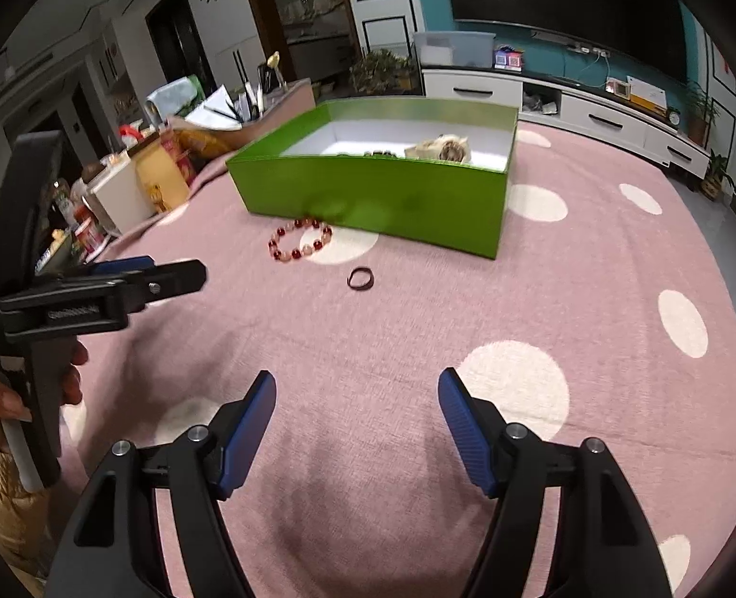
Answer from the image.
Is the distance from the camera to the spot at [513, 413] greater than the distance to the spot at [458, 226]?
Nope.
Is the distance from the camera to the spot at [285, 68] greater than the distance to the spot at [352, 375]?
Yep.
Is the distance from the camera to the spot at [156, 198] greater than the distance to the spot at [261, 153]?
Yep.
Let me know the depth of the spot at [562, 150]. Use centimeters.
About 32.4 centimeters.
If you stretched a string from the spot at [156, 198] straight to the spot at [458, 226], how long would it be? Use centimeters.
About 45.5 centimeters.
